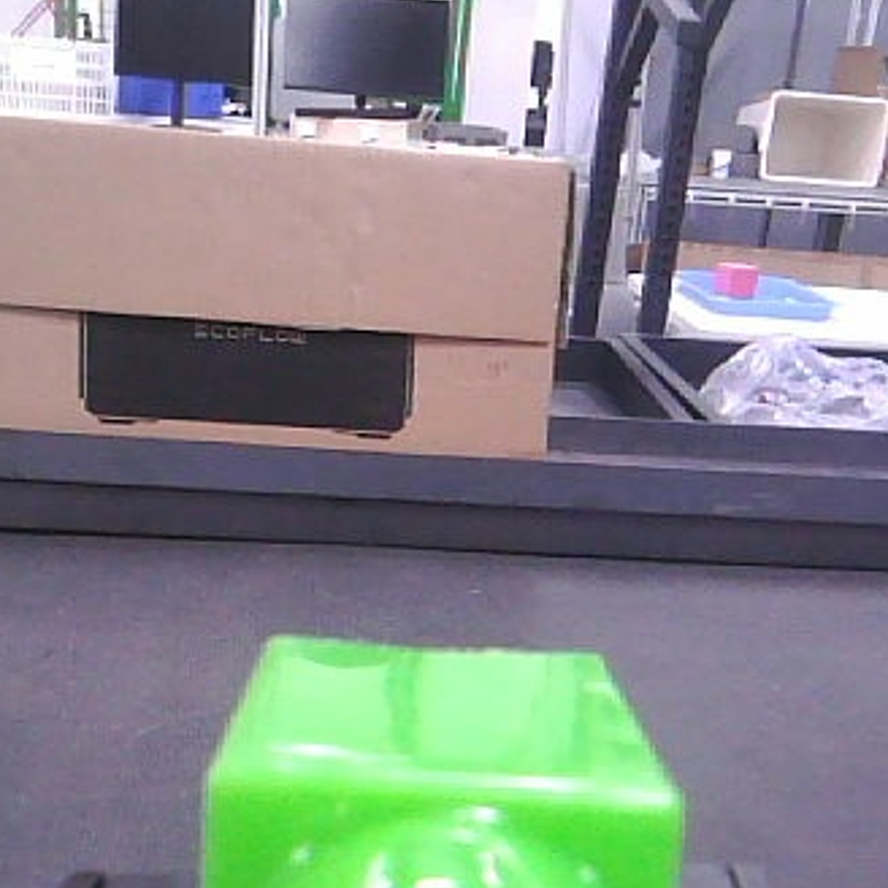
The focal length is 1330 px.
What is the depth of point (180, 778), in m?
0.689
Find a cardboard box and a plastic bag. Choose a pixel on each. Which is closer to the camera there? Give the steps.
Cardboard box: pixel (142, 282), depth ~ 94.2 cm
Plastic bag: pixel (775, 380), depth ~ 175.8 cm
Compare the depths: 94.2 < 175.8
Answer: cardboard box
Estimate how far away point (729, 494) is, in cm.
100.4
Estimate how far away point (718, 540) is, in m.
1.024
